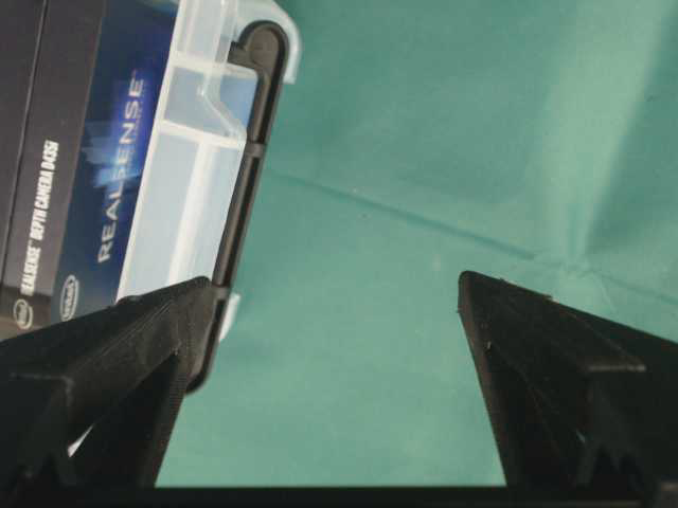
measured depth of the spot at <314, 372> ... 39.4 centimetres.
measured depth of the spot at <307, 225> ... 37.8 centimetres.
measured depth of the spot at <608, 90> ... 34.8 centimetres.
measured depth of the spot at <458, 416> ... 39.0 centimetres.
